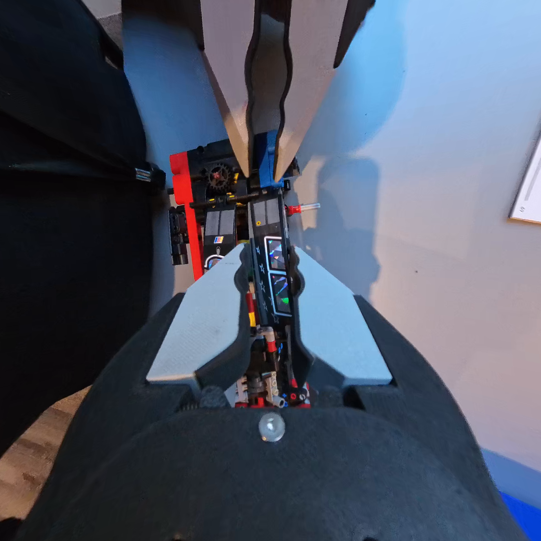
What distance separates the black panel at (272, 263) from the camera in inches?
5.5

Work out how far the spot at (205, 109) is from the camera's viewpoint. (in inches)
8.5

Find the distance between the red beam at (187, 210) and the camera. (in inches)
6.9

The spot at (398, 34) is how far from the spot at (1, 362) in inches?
14.1

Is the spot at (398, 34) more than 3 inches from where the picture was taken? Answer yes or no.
Yes

